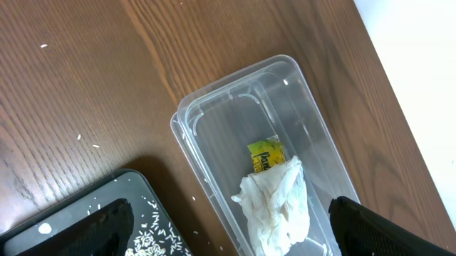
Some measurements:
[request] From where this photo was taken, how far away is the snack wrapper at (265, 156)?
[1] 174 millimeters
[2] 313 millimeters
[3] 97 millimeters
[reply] 2
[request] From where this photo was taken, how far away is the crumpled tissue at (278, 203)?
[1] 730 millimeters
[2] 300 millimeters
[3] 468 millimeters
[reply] 2
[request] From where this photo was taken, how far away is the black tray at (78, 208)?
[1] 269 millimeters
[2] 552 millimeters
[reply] 1
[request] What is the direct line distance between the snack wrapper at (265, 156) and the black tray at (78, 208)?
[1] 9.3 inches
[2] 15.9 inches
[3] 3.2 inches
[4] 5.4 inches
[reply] 1
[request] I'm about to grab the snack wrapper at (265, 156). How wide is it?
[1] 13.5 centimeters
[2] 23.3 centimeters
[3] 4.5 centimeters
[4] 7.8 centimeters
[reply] 3
